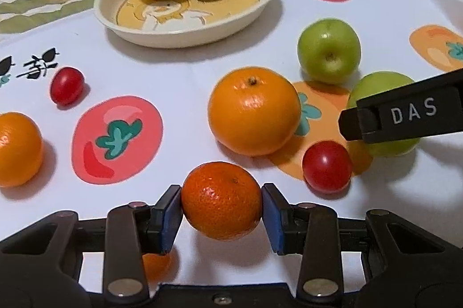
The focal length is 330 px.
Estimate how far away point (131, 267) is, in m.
0.070
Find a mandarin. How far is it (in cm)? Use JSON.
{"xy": [221, 200], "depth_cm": 13.2}
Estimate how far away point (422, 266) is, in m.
0.061
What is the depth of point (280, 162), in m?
0.219
